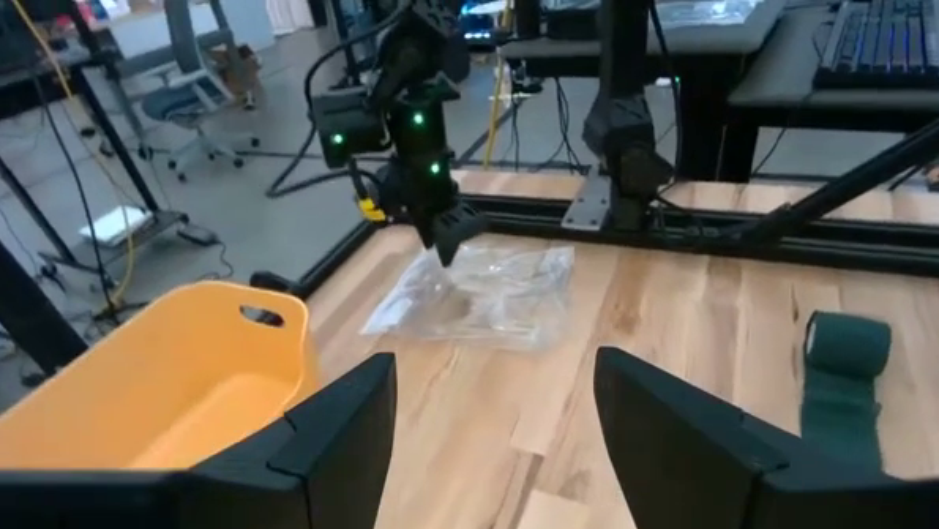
How far is the dark green bandage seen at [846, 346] from the end effector fingertips? No need to be exact. Reply in plain English. Answer: My estimate: 17 inches.
